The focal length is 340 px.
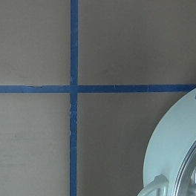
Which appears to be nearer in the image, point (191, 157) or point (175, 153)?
point (191, 157)

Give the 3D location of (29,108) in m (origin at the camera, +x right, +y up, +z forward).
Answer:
(-0.092, -0.013, 0.455)

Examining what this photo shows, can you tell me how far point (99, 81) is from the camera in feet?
1.510

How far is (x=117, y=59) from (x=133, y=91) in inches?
1.82

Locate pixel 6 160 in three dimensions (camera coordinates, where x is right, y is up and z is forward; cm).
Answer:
(-12.5, -8.6, 46.1)

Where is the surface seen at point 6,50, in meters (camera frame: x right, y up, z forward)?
(-0.119, 0.063, 0.443)

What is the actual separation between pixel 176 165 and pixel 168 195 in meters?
0.032

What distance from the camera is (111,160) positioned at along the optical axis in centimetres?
47.5

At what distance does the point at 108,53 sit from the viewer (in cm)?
45.7

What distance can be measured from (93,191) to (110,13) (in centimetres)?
24.1

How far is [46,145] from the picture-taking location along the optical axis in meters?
0.463

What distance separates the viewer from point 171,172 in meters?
0.353

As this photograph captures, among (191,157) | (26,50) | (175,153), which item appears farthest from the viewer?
(26,50)

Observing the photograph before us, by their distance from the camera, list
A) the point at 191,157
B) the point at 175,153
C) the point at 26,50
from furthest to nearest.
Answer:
the point at 26,50 > the point at 175,153 > the point at 191,157

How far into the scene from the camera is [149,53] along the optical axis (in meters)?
0.462

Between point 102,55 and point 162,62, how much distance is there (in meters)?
0.079

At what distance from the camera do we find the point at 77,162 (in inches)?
18.53

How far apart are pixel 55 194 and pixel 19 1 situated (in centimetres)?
26.4

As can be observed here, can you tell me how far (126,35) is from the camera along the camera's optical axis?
1.497 ft

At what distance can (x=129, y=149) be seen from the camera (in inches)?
18.72

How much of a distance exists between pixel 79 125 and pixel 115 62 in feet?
0.316

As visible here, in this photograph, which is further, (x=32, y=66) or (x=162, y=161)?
(x=32, y=66)

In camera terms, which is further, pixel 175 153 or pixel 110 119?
pixel 110 119
